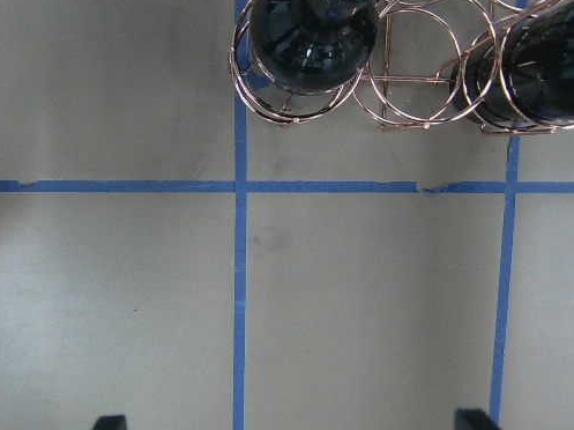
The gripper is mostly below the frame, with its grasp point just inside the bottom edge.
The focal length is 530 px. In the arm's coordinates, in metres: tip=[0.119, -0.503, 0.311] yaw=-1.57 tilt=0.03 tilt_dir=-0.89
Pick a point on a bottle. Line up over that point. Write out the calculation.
Bottle: pixel (312, 17)
Spot straight below the gripper: (253, 266)
Offset right in the image ≈ 0.023 m
Offset up in the image ≈ 0.149 m
Image right, in the arm's axes = (cos(yaw), sin(yaw)) = (cos(-1.57), sin(-1.57)) = (0.001, -1.000)
Image up, in the arm's axes = (-sin(yaw), cos(yaw)) = (1.000, 0.001)
Move = offset right × image right + offset up × image up = 0.023 × (0.001, -1.000) + 0.149 × (1.000, 0.001) = (0.149, -0.023) m
Goal = tip + move = (0.119, -0.503) + (0.149, -0.023) = (0.268, -0.526) m
Distance to move = √(0.149² + (-0.023)²) = 0.151 m
Lined up before moving (within 0.02 m)? 0.151 ≥ 0.02, so no
